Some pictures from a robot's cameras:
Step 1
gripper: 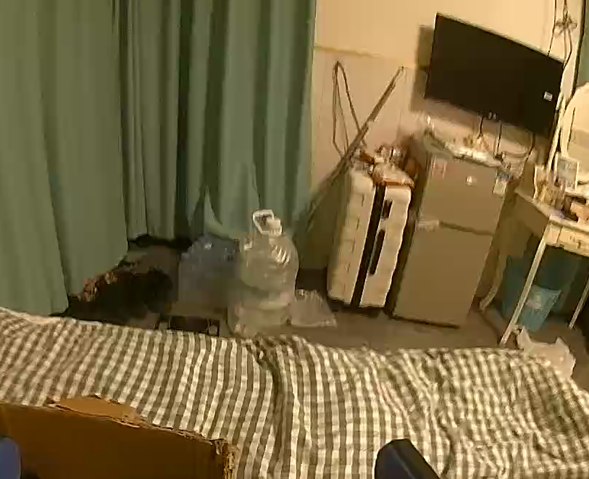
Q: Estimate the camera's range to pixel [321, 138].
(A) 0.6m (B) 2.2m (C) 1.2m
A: B
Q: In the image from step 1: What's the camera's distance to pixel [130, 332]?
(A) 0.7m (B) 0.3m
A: A
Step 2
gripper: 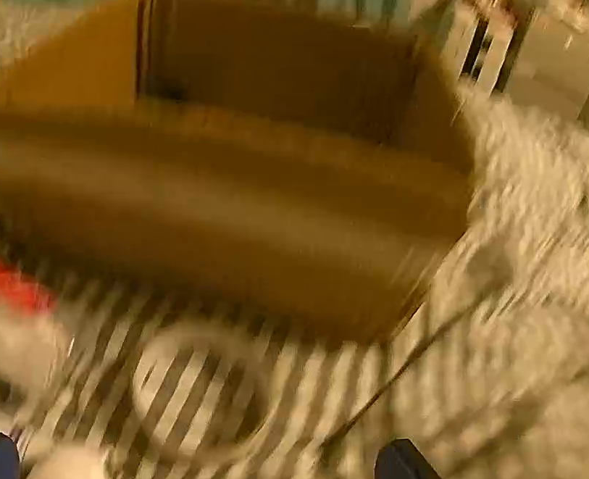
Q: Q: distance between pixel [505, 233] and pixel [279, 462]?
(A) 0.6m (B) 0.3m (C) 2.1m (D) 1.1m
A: B
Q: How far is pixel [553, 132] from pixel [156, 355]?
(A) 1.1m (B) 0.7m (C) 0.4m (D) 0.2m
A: B
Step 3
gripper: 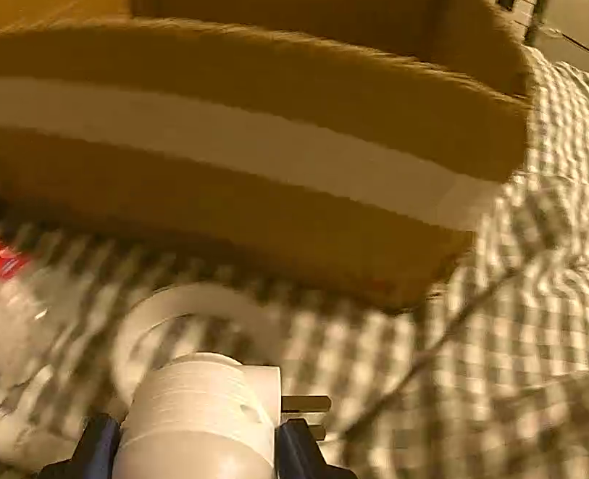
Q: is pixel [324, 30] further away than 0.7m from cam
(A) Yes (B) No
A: B
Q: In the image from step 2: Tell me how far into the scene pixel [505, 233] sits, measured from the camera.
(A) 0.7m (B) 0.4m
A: B
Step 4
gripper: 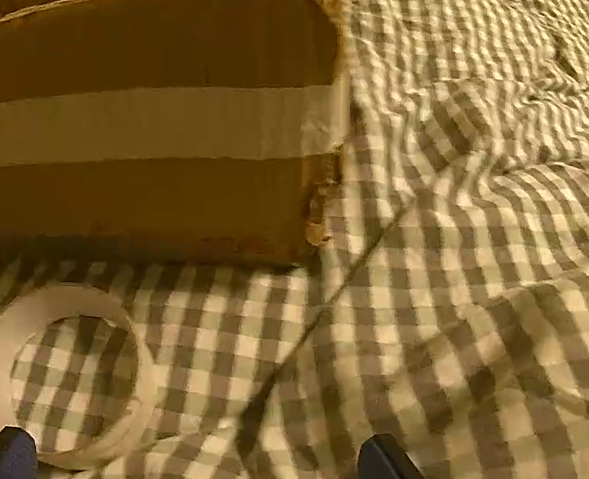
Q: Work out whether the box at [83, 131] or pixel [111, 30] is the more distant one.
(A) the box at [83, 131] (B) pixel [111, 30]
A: A
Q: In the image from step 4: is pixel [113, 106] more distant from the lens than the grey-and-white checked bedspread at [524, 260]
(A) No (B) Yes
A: A
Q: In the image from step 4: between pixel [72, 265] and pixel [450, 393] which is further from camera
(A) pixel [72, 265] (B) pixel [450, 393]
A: A
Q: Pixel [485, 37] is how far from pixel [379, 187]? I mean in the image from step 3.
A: 0.1m
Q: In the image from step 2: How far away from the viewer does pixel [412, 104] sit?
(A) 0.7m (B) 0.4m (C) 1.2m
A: B
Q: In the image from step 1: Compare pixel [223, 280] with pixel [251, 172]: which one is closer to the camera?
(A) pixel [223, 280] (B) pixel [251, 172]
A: A
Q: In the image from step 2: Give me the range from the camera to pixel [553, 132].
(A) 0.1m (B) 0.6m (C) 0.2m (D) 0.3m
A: B
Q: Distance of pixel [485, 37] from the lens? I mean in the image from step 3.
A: 0.2m
